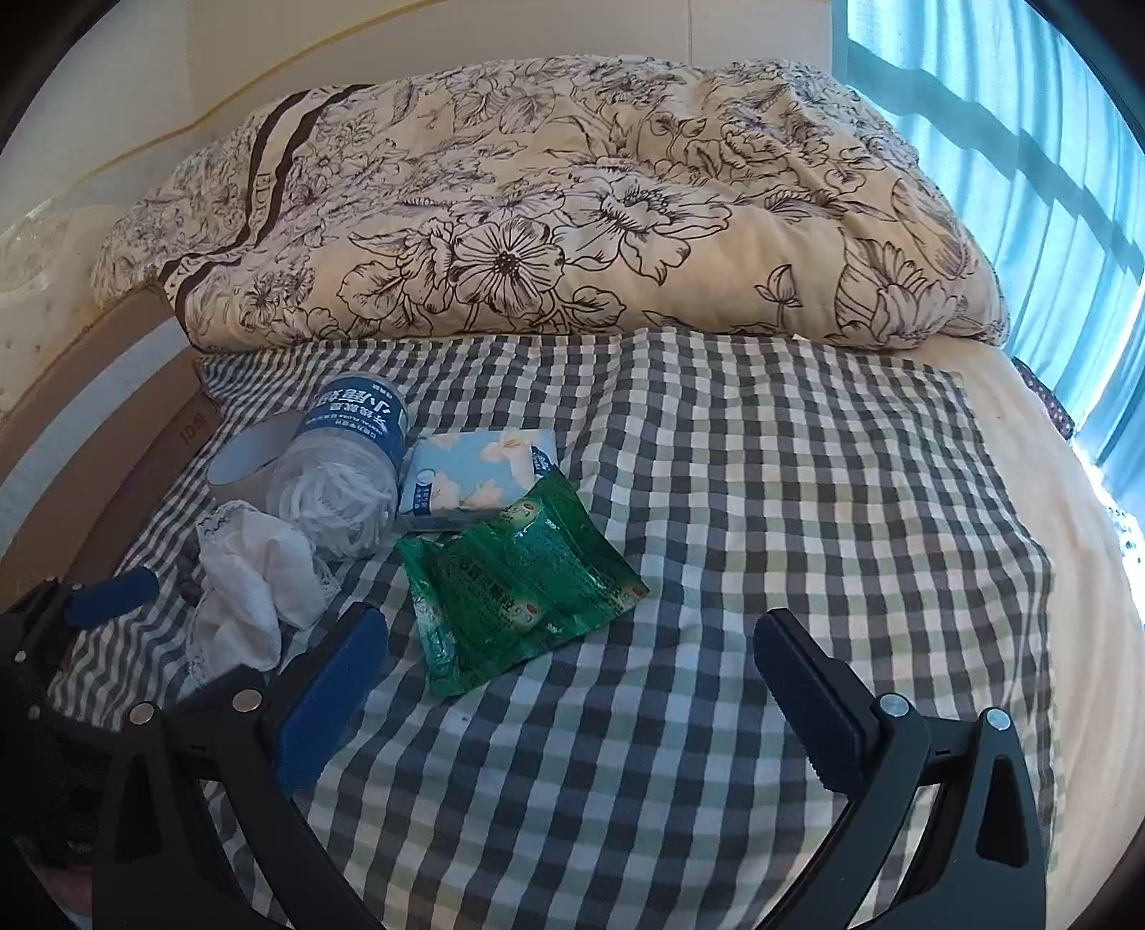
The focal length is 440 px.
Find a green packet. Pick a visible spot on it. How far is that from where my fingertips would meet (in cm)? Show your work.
Where the fingertips would meet: pixel (576, 602), depth ≈ 12.9 cm
Green packet: pixel (530, 579), depth ≈ 16.5 cm
Forward = object depth - fingertip depth = 16.5 - 12.9 = 3.6 cm
Right of the fingertips ≈ -1.7 cm
Down from the fingertips ≈ 0.1 cm
Distance = sqrt(forward^2 + right^2 + down^2) = sqrt(3.6^2 + (-1.7)^2 + 0.1^2) = 4.0 cm
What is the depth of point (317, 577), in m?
0.173
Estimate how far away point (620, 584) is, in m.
0.169
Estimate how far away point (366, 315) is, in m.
0.326
